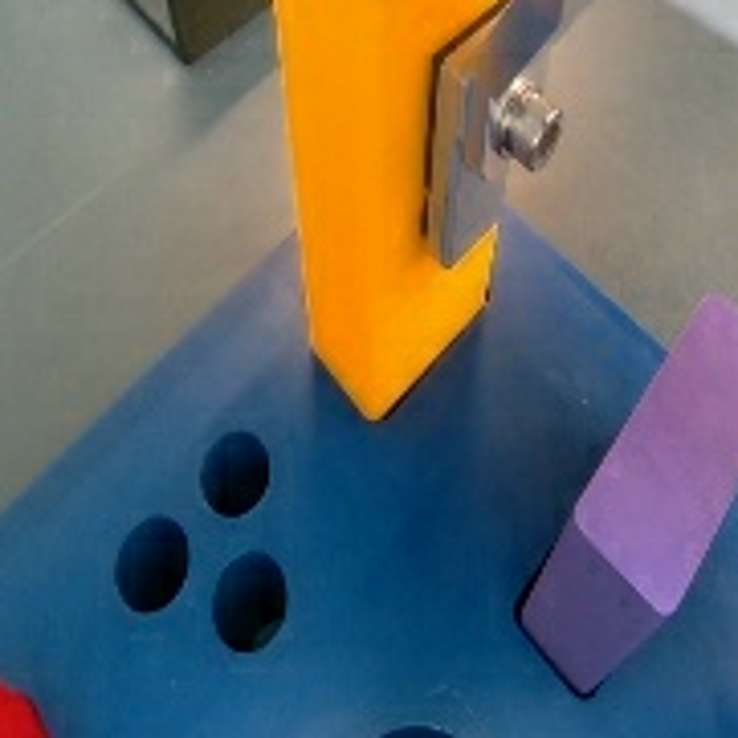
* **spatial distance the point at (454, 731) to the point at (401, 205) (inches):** 4
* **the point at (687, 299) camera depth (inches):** 10
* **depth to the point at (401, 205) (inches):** 5
